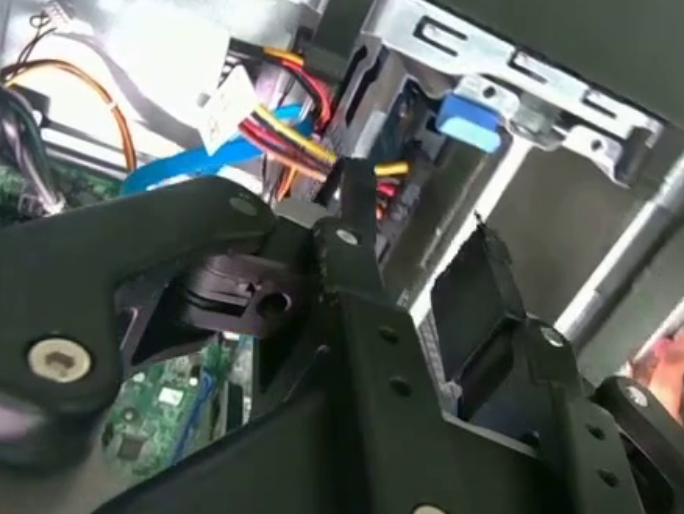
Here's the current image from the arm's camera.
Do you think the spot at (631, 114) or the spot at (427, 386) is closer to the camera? The spot at (427, 386).
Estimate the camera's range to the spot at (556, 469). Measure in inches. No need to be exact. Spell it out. Three inches.
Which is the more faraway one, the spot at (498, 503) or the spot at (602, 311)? The spot at (602, 311).
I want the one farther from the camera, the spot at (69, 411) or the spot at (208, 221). The spot at (208, 221).
